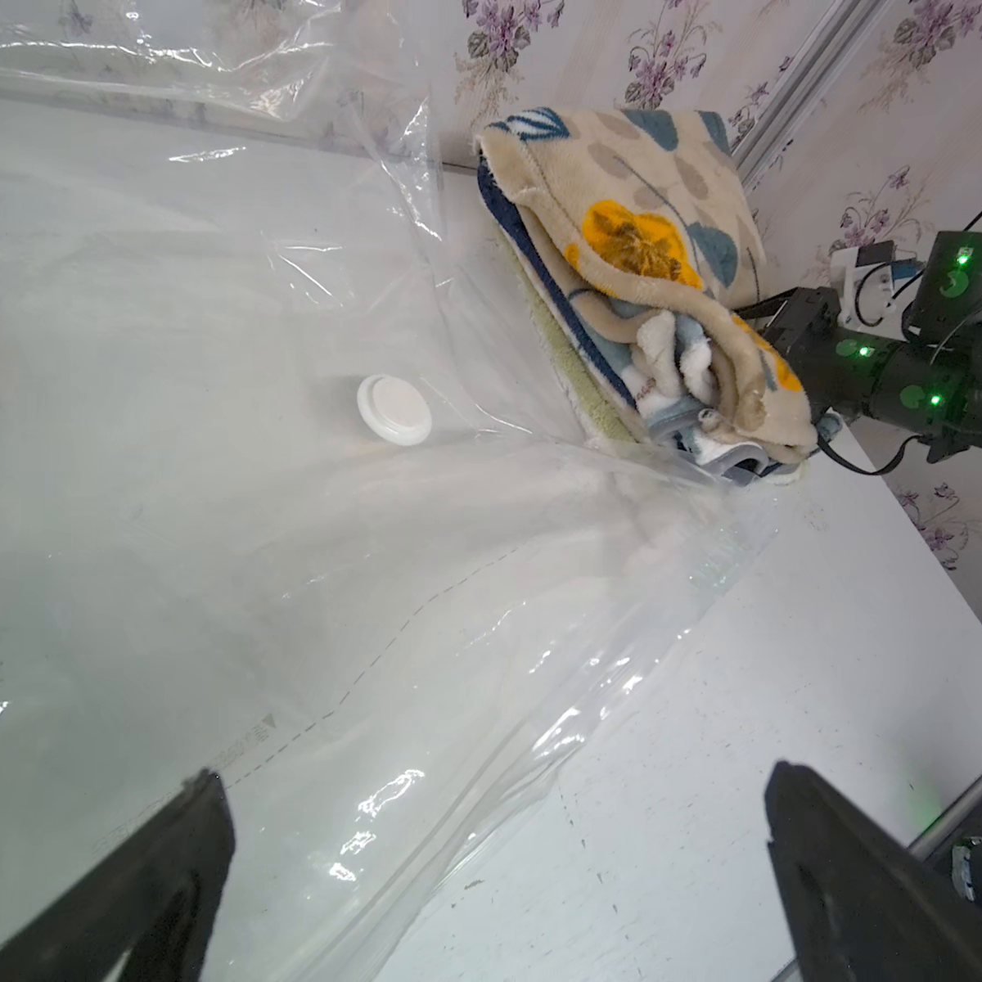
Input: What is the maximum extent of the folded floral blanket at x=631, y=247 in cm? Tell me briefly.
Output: I make the folded floral blanket at x=631, y=247 about 35.6 centimetres.
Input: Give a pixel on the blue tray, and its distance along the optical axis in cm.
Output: I don't see the blue tray anywhere in the frame.
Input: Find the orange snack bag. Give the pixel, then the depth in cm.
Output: I don't see any orange snack bag in this image.
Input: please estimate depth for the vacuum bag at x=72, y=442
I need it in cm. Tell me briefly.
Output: That's 31.4 centimetres.
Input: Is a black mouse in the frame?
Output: no
